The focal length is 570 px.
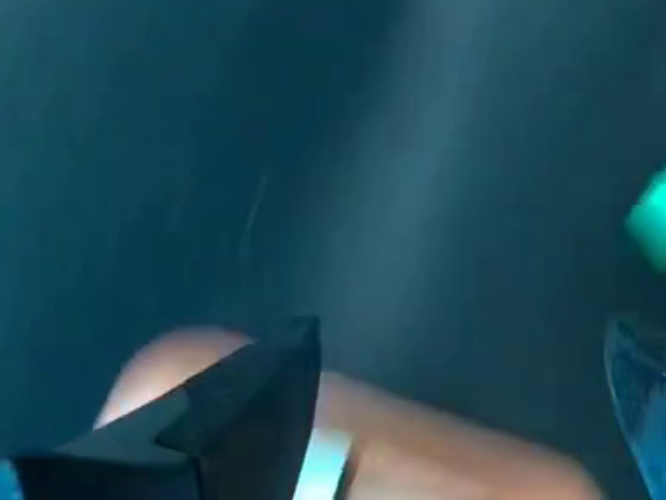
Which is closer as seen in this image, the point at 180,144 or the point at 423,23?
the point at 180,144

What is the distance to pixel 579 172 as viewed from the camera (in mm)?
239

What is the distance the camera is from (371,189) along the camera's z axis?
23.3 centimetres

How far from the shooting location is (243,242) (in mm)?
225

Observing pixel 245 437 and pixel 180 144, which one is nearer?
pixel 245 437

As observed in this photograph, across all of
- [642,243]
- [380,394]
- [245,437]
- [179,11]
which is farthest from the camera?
[179,11]

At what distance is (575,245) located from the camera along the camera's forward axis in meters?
0.23

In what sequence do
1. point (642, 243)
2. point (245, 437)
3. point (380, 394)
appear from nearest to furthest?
1. point (245, 437)
2. point (380, 394)
3. point (642, 243)

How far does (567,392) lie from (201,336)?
0.458ft

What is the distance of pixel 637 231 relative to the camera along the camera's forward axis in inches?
9.11

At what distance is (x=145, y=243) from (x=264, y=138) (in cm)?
6.2

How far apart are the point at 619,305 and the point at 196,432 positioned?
207 mm

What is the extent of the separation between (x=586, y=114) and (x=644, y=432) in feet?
0.65

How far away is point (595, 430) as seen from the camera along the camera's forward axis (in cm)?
20.6

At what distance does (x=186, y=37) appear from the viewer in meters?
0.25

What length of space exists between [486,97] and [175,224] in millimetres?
143

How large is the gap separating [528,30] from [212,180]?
0.16 meters

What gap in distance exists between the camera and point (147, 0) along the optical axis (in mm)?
256

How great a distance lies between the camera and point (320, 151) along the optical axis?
0.779ft

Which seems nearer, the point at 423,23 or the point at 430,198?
the point at 430,198

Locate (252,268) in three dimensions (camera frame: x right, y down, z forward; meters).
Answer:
(-0.029, 0.007, 0.222)

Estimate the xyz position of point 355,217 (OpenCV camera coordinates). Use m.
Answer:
(0.010, -0.013, 0.229)

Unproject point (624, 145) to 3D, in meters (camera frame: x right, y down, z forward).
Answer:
(0.134, -0.048, 0.244)
